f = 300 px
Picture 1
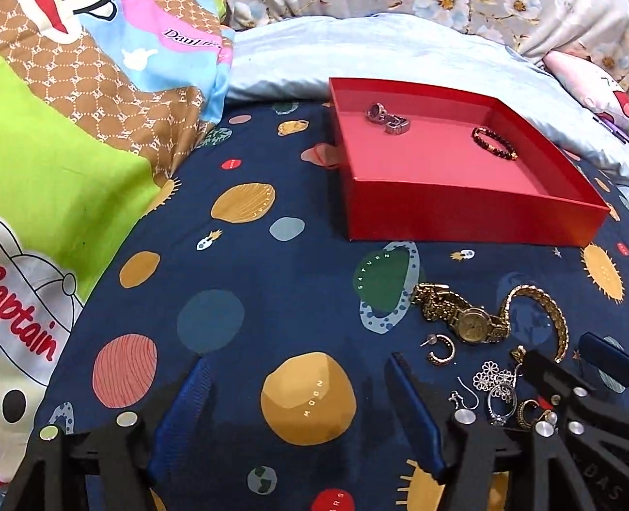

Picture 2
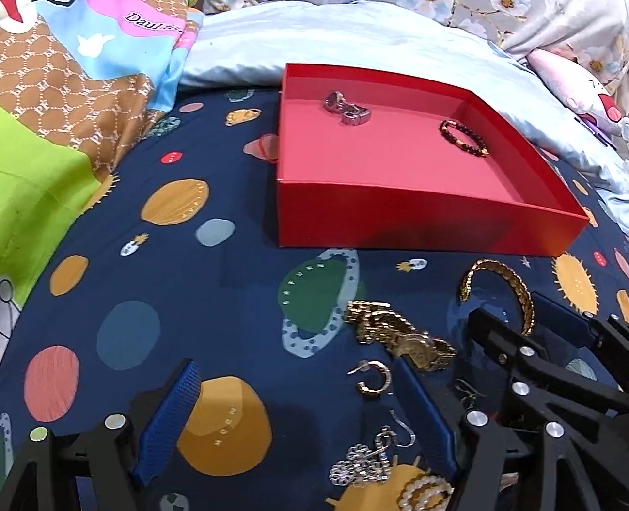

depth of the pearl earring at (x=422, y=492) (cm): 10
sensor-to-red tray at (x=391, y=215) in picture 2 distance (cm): 16
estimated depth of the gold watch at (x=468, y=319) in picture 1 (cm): 15
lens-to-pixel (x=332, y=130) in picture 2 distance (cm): 28
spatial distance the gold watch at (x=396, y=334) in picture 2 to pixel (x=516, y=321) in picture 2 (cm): 9
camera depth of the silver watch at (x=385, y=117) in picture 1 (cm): 32
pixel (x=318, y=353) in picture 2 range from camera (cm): 14
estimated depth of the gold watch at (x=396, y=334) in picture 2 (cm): 14
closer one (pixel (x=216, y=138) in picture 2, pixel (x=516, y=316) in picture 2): pixel (x=516, y=316) in picture 2
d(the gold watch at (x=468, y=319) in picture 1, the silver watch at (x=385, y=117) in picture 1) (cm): 26
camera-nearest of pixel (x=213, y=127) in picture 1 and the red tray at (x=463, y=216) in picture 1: red tray at (x=463, y=216) in picture 1
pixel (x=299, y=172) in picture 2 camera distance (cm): 23
